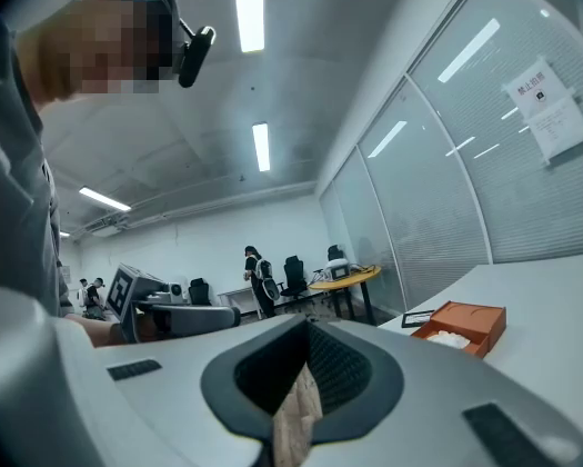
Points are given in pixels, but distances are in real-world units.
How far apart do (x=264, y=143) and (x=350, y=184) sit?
1438 mm

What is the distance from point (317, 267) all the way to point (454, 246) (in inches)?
125.72

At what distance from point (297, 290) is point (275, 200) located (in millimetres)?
2265

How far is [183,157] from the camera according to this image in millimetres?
3191

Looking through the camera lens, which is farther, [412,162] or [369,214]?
[369,214]

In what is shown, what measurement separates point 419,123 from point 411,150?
9.67 inches

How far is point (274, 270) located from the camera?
13.028 feet

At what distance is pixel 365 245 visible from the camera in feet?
7.82

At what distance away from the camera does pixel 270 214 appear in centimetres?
418.5

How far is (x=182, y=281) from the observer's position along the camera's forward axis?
12.424 ft

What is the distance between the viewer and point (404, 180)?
1368mm

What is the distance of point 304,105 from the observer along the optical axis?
8.276 ft

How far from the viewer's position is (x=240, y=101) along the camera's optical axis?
7.529ft

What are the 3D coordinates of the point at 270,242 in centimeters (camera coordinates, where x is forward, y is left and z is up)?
(407.3, 51.6, -23.0)

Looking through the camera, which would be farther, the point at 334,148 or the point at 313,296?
the point at 313,296

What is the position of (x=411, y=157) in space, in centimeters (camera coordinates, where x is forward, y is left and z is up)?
(120.2, -106.3, 68.6)

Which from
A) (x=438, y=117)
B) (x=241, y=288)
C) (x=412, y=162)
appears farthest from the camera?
(x=241, y=288)

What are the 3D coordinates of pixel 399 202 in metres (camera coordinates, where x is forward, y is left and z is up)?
(1.518, -1.114, 0.318)

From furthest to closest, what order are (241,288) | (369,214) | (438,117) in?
1. (241,288)
2. (369,214)
3. (438,117)

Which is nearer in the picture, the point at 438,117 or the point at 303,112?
the point at 438,117

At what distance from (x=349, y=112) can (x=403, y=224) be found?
161.8 cm

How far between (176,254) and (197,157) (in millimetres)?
2450

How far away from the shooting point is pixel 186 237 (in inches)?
157.53
